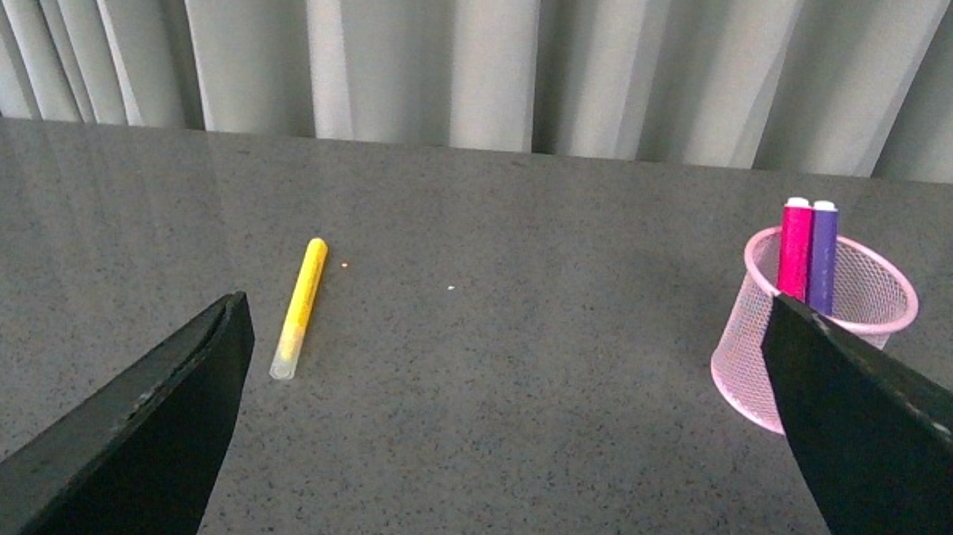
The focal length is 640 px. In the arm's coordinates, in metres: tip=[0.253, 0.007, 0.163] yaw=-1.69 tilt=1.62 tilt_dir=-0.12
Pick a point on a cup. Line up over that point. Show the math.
Cup: pixel (748, 355)
Spot straight below the gripper: below the picture
Gap right in the picture ≈ 0.183 m
Gap up in the picture ≈ 0.212 m
Picture right, in the arm's axes = (cos(yaw), sin(yaw)) = (cos(-1.69), sin(-1.69)) = (-0.119, -0.993)
Picture up, in the arm's axes = (-sin(yaw), cos(yaw)) = (0.993, -0.119)
Move = gap right * picture right + gap up * picture up = 0.183 * (-0.119, -0.993) + 0.212 * (0.993, -0.119) = (0.189, -0.207) m
Goal = tip + move = (0.253, 0.007) + (0.189, -0.207) = (0.442, -0.200) m
Distance to move = sqrt(0.189^2 + (-0.207)^2) = 0.280 m
Already lined up (within 0.02 m)? 0.280 >= 0.02, so no
